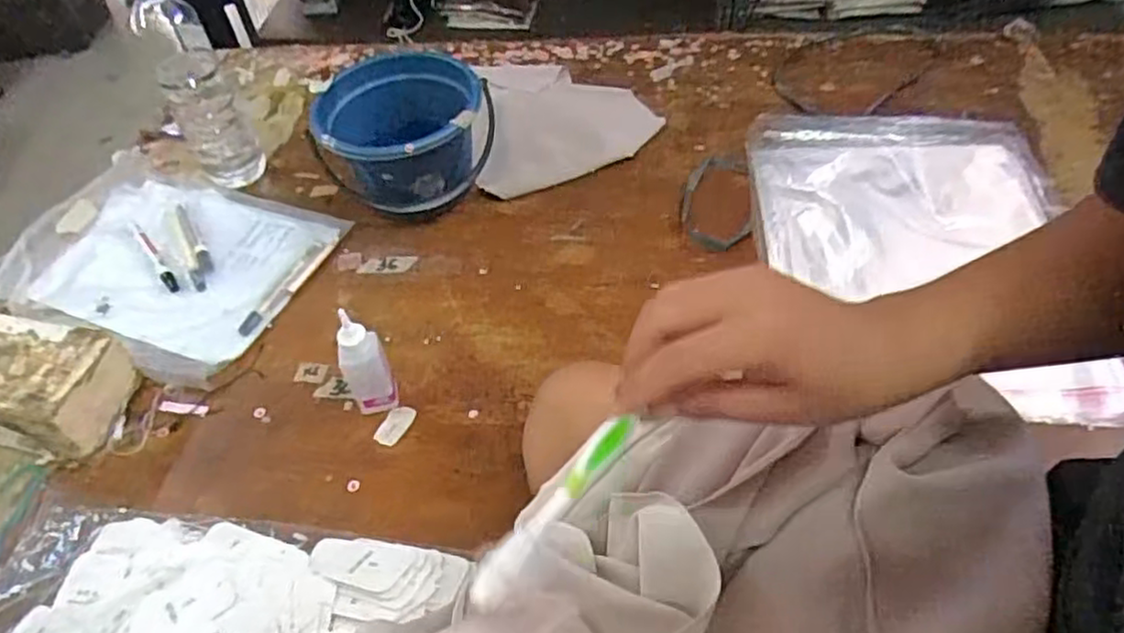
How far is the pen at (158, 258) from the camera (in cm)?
85.1
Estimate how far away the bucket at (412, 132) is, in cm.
86.7
